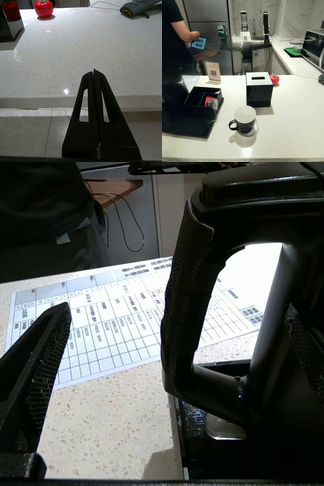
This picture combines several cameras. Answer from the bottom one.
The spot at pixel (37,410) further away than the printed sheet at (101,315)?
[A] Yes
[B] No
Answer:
[B]
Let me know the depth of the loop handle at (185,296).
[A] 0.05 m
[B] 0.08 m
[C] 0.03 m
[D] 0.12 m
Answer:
[D]
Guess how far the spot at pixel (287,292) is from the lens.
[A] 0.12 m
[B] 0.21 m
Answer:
[A]
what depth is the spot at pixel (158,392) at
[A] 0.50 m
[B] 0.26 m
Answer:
[B]
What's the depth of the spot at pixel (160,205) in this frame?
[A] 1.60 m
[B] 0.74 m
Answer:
[A]
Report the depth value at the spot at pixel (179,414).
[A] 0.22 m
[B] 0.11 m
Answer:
[A]
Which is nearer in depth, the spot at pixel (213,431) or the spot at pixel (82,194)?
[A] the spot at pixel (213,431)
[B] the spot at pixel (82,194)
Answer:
[A]
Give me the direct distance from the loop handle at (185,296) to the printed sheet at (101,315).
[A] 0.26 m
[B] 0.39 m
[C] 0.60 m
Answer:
[A]
